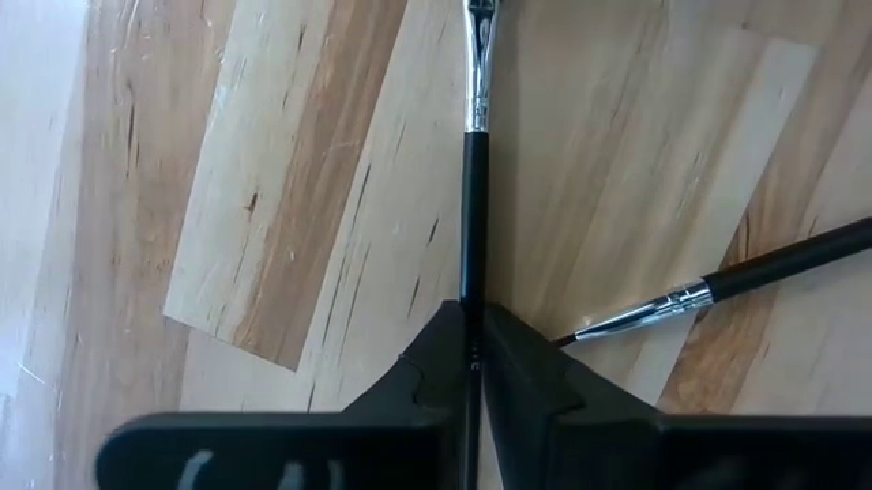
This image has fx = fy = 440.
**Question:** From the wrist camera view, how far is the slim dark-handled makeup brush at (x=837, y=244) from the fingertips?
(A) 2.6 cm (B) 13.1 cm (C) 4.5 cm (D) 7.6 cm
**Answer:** (D)

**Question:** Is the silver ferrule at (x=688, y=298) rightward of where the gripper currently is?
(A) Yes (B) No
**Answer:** (A)

